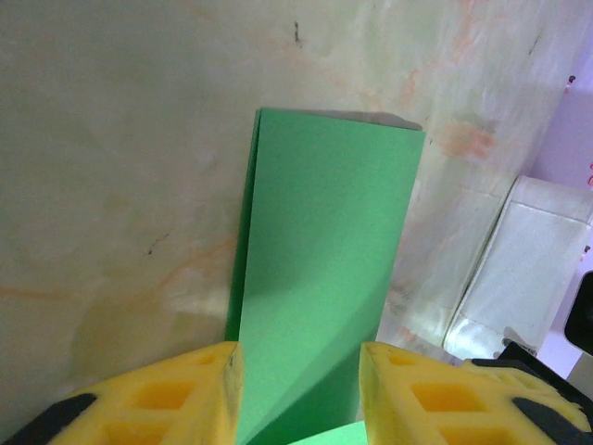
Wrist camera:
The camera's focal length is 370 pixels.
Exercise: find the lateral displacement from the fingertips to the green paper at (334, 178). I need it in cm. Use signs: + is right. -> 1.0
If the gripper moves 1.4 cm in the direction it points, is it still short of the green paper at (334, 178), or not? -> Yes.
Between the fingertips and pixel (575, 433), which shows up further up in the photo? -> The fingertips.
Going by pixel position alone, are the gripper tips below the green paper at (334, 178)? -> Yes.
